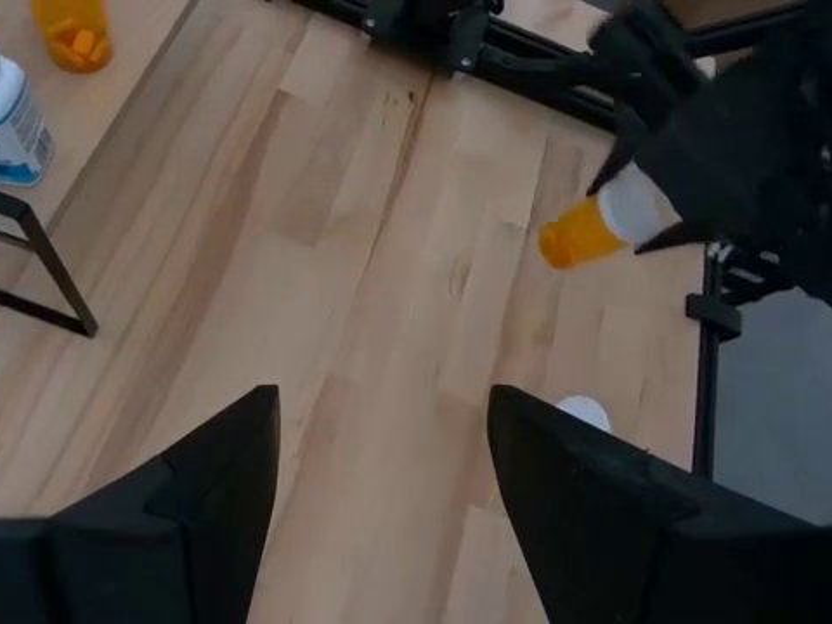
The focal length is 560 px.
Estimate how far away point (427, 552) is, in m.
0.431
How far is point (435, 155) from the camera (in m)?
0.564
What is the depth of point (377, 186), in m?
0.537
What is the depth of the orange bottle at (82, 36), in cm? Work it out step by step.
Real size ≈ 3.5 cm
Endpoints: (44, 36), (108, 36)
Size in the image = 108 - 44 = 64 px
Depth = focal length × real size / size in the image = 560 × 3.5 / 64 = 30.6 cm
